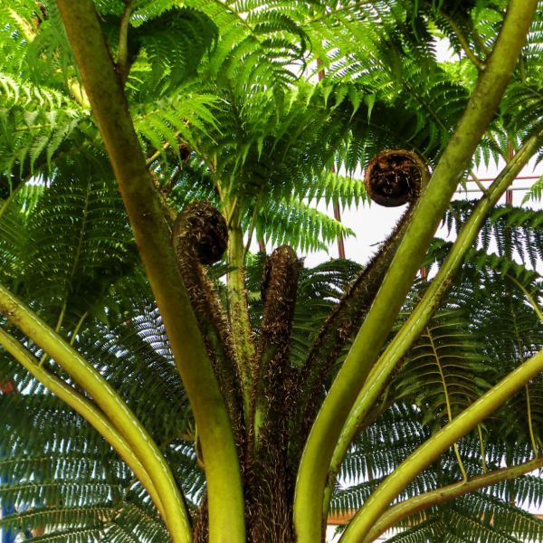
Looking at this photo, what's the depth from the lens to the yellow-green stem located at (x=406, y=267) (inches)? 50.5 in
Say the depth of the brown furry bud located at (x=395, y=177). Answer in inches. 57.8 in
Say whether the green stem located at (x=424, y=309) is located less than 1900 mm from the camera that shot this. Yes
